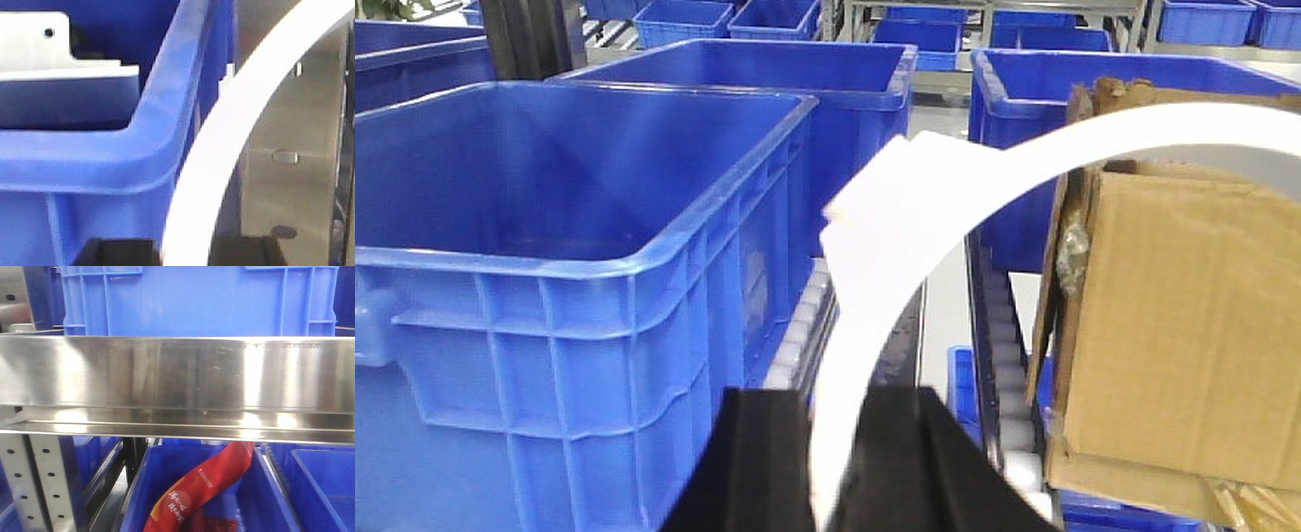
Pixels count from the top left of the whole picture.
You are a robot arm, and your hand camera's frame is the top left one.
> Please estimate how far the surface at (208,152) lies from the surface at (48,77).
They're about 12.2 cm apart.
> Need depth of the surface at (208,152) from the camera.
It's about 12.1 cm away.
> i need the depth for the white curved PVC pipe strip @ (286,39)
Approximately 12.7 cm.
